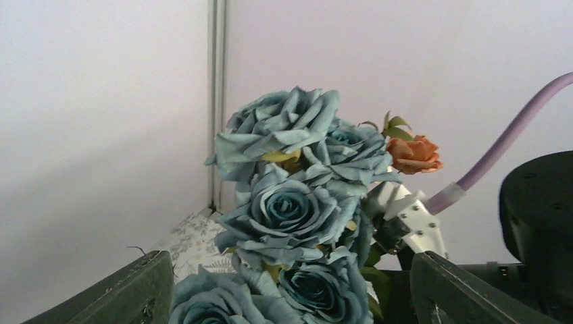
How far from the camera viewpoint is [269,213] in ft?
0.572

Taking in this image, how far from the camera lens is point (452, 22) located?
1.437ft

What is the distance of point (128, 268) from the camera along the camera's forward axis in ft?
0.249

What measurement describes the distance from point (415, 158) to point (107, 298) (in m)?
0.259

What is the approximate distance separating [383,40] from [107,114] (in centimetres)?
46.0

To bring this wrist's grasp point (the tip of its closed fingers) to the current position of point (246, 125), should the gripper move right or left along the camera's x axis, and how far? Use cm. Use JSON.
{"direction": "left", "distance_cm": 2.9}

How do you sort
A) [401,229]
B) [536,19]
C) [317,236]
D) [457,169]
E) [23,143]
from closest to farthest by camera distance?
[317,236], [401,229], [23,143], [536,19], [457,169]

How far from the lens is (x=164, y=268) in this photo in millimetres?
89

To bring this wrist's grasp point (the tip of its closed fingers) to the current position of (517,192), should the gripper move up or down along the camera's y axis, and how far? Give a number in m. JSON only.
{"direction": "up", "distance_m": 0.018}

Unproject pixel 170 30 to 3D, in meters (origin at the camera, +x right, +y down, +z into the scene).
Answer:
(-0.202, -0.227, 0.502)

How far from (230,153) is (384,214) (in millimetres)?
110

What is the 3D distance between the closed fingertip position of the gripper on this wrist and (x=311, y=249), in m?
0.070

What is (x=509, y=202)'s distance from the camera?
0.487 feet

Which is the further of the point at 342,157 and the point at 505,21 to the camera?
the point at 505,21

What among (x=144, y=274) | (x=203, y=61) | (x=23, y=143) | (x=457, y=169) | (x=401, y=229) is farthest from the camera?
(x=203, y=61)

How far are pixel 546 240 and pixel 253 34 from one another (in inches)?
22.09

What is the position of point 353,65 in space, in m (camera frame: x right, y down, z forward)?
(0.118, -0.172, 0.525)

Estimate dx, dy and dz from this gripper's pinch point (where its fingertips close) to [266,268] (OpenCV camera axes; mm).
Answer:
(-14, 28, 74)

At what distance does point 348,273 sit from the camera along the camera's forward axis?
17.3 centimetres

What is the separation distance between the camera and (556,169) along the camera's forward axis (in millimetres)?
149

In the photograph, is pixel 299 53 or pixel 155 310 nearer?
pixel 155 310

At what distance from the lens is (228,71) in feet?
2.088

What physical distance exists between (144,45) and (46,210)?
28.4 cm

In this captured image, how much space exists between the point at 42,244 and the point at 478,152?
70.6 cm

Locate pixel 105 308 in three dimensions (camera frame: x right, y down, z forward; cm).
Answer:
(-3.9, 3.1, 6.2)

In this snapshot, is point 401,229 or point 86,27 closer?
point 401,229

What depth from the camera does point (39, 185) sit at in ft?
1.283
